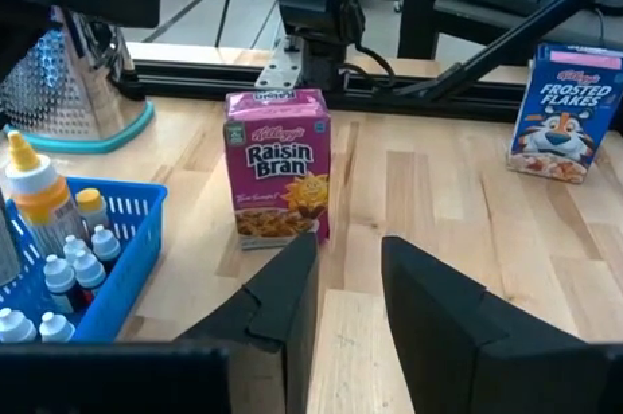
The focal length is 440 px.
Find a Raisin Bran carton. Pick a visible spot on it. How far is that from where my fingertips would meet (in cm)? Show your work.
Where the fingertips would meet: pixel (351, 252), depth ≈ 11.0 cm
Raisin Bran carton: pixel (279, 166), depth ≈ 31.3 cm
Forward = object depth - fingertip depth = 31.3 - 11.0 = 20.3 cm
Right of the fingertips ≈ -3.3 cm
Down from the fingertips ≈ -2.6 cm
Straight-line distance = √(forward² + right² + down²) = √(20.3² + (-3.3)² + (-2.6)²) = 20.7 cm
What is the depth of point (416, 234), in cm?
37.5
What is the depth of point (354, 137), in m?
0.499
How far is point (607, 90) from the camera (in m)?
0.375
